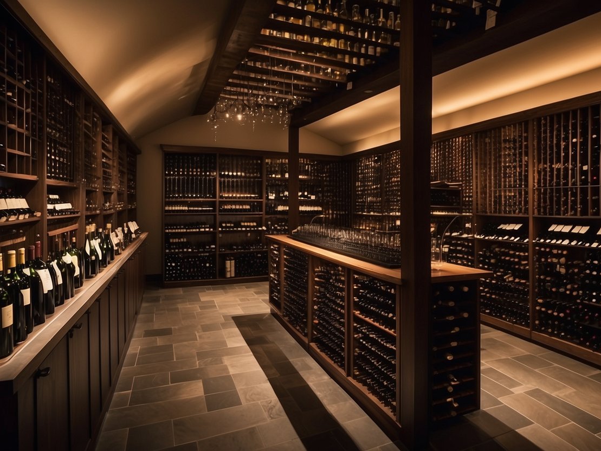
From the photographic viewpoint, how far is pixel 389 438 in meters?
2.76

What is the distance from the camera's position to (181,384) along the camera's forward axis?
11.8 ft

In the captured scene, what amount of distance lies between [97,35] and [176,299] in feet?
15.9

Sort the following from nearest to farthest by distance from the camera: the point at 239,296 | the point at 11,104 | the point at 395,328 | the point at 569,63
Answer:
the point at 11,104 → the point at 395,328 → the point at 569,63 → the point at 239,296

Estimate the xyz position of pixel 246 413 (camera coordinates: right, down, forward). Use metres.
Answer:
(-0.44, 1.53, 3.08)

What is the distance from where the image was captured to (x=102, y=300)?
299 cm

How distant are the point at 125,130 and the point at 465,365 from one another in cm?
585

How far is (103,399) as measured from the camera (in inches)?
115

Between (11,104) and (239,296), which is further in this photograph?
(239,296)

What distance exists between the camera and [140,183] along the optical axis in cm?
819

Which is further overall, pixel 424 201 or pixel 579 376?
pixel 579 376

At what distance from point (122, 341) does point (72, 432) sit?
2015 millimetres

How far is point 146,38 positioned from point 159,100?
2.54 m

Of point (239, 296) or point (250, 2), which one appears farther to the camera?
point (239, 296)

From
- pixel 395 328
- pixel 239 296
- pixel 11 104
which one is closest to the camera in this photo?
pixel 11 104

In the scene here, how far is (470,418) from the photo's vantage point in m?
2.98

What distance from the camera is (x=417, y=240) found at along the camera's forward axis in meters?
2.63

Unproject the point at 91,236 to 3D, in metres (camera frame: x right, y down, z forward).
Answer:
(-2.13, 0.11, 3.87)

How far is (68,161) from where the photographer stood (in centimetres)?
351

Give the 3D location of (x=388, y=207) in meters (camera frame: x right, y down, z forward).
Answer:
(1.83, -0.38, 7.87)

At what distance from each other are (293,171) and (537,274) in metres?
3.95

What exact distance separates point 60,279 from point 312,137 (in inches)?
317

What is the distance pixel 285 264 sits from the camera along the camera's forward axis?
211 inches
